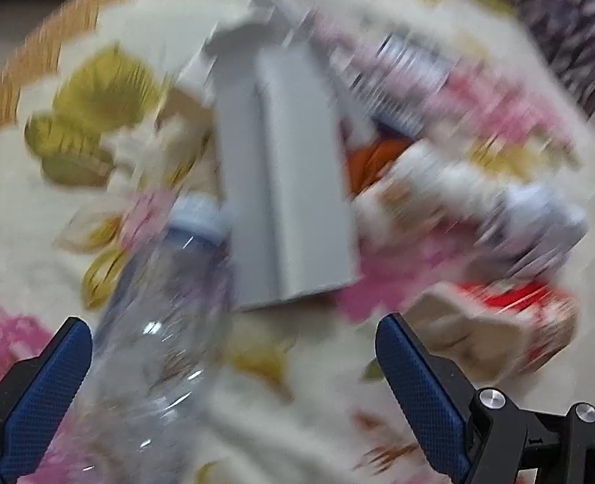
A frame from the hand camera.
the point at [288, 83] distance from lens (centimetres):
18
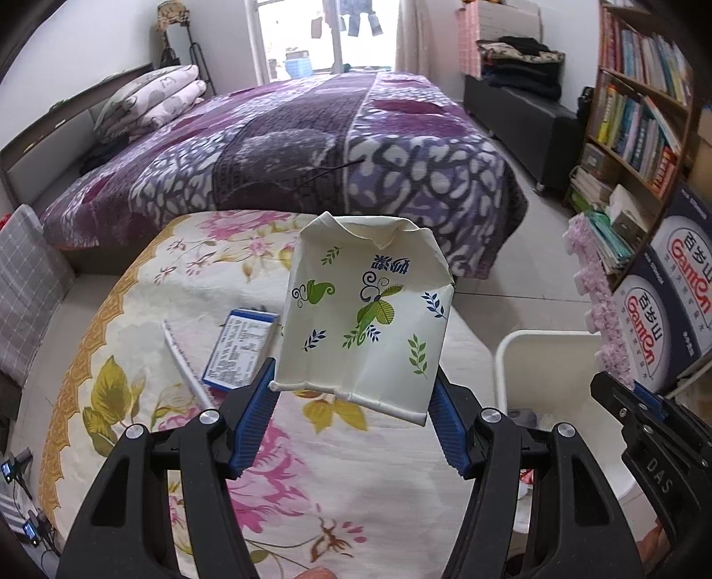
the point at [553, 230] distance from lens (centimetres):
78
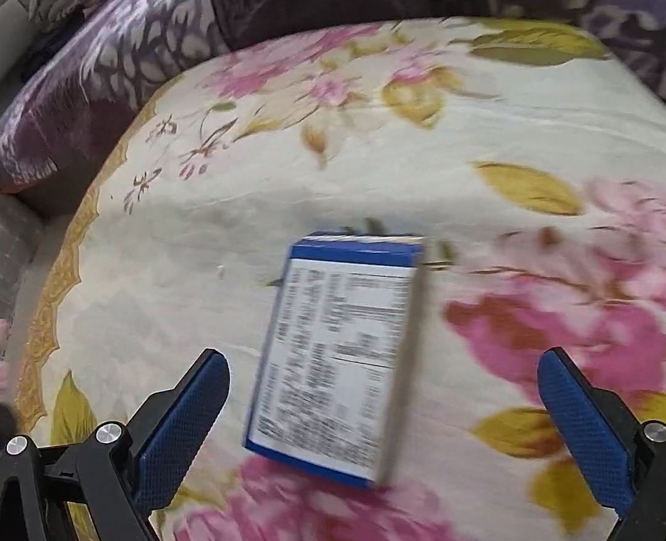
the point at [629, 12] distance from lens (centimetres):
18
